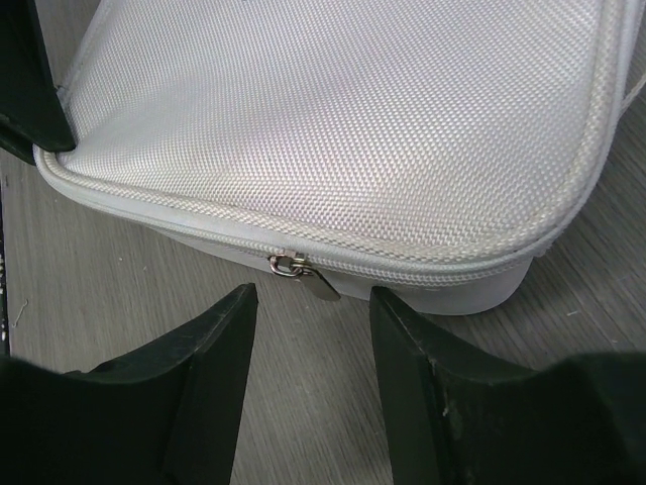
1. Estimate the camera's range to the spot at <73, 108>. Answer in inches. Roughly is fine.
Approximately 7 in
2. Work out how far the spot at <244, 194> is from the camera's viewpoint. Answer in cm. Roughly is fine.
Approximately 13 cm
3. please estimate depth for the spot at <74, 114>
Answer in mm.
Approximately 183 mm
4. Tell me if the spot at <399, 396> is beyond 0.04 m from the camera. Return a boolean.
True
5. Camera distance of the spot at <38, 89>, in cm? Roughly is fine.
Approximately 17 cm
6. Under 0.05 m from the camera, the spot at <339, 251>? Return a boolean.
False
